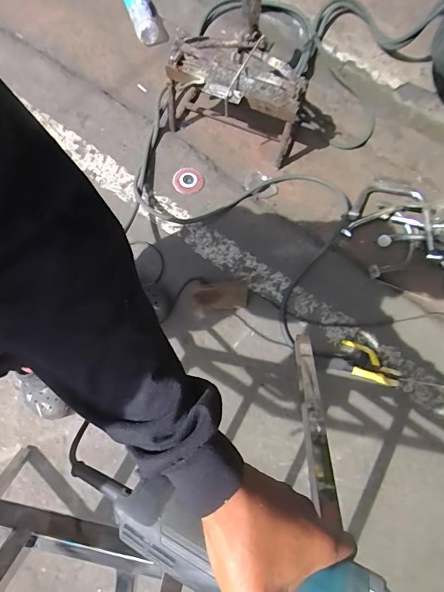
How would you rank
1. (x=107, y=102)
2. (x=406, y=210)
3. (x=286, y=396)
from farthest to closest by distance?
1. (x=107, y=102)
2. (x=406, y=210)
3. (x=286, y=396)

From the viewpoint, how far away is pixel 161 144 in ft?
4.007

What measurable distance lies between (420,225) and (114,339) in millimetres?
1068

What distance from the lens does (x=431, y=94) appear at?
1.038m

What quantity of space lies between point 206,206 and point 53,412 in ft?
2.374

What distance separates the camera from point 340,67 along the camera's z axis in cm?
115.3

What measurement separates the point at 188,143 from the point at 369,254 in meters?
0.691

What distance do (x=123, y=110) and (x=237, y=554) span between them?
1320 millimetres

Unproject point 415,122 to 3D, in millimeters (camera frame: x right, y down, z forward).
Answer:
(571, -512, 1097)

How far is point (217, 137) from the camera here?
4.144 feet

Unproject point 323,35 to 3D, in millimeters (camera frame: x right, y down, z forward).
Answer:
(309, -793, 1132)

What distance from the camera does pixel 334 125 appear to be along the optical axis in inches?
48.03

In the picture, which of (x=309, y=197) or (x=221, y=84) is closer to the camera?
(x=221, y=84)

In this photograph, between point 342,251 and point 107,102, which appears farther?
point 107,102

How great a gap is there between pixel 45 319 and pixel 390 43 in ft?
3.873

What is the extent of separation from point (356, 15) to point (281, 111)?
1.202 feet

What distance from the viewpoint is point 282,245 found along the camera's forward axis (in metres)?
1.106

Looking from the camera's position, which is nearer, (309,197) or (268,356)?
(268,356)

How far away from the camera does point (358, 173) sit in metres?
1.160

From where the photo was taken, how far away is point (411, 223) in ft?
3.554

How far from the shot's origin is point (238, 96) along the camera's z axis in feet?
3.320

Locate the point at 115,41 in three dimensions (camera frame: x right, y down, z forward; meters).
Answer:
(-0.384, -0.917, 1.340)

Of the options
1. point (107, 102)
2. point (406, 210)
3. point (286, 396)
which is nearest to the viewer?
point (286, 396)
